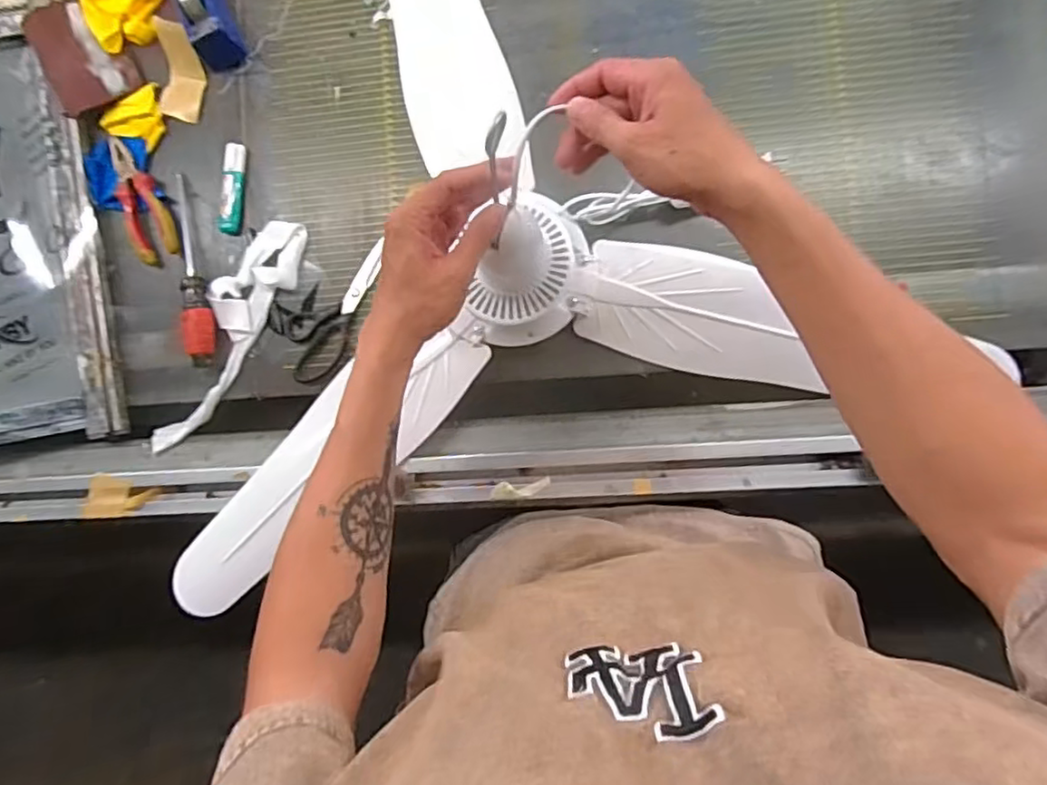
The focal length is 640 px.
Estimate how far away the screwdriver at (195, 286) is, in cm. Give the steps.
Edge pixels: (186, 183), (191, 361)
True span across the view: about 21.0 cm
Span in pixels = sqrt((191 - 186)^2 + (361 - 183)^2) = 178 px
Distance from the camera = focal length * true span / span in pixels = 640 * 21.0 / 178 = 75.5 cm
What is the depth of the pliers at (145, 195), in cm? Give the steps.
Edge pixels: (116, 137), (155, 267)
True span across the view: about 16.4 cm
Span in pixels = sqrt((155 - 116)^2 + (267 - 137)^2) = 136 px
Distance from the camera = focal length * true span / span in pixels = 640 * 16.4 / 136 = 77.2 cm
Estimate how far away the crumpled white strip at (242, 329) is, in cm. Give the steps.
Edge pixels: (298, 223), (150, 449)
True span across the view: about 31.8 cm
Span in pixels = sqrt((298 - 150)^2 + (449 - 223)^2) = 270 px
Distance from the camera = focal length * true span / span in pixels = 640 * 31.8 / 270 = 75.4 cm
